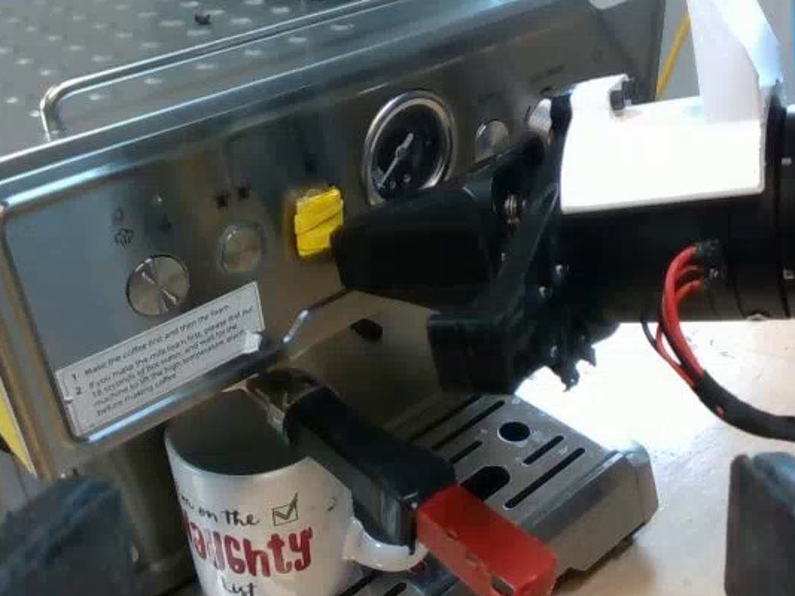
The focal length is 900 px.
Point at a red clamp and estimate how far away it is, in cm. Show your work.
Position in the image: (505, 565)
Opposite edges: (461, 579), (508, 521)
Size in pixels = sqrt((508 - 461)^2 + (579 - 521)^2) = 75 px
Physical size ≈ 2.4 cm
Distance from the camera = focal length * physical size / size in pixels = 900 * 2.4 / 75 = 28.8 cm
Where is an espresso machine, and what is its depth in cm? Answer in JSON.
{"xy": [154, 130], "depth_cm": 25.0}
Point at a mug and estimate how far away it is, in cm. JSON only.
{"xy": [277, 535], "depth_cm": 40.3}
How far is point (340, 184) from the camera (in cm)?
30.6
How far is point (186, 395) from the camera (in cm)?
29.3
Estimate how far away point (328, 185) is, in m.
0.302
